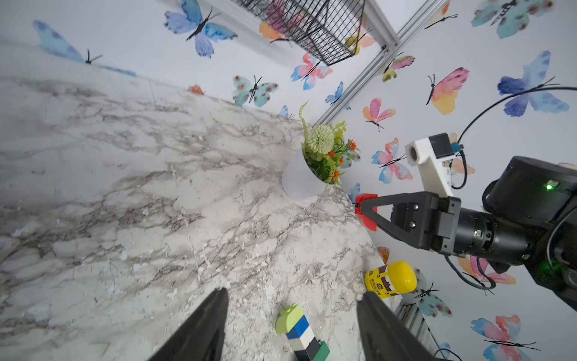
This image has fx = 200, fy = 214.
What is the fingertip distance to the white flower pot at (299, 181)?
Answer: roughly 16 inches
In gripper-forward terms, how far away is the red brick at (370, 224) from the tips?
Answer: roughly 6 inches
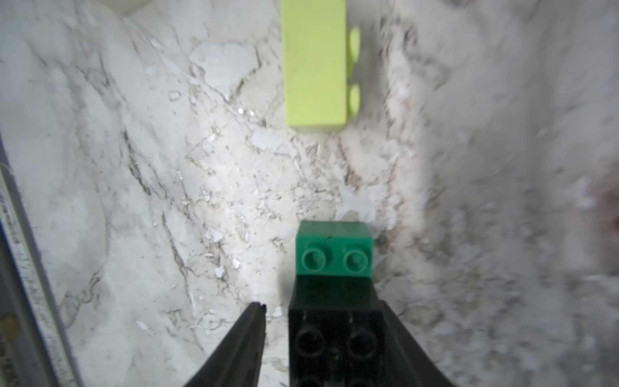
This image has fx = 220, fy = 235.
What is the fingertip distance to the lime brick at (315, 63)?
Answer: roughly 4 inches
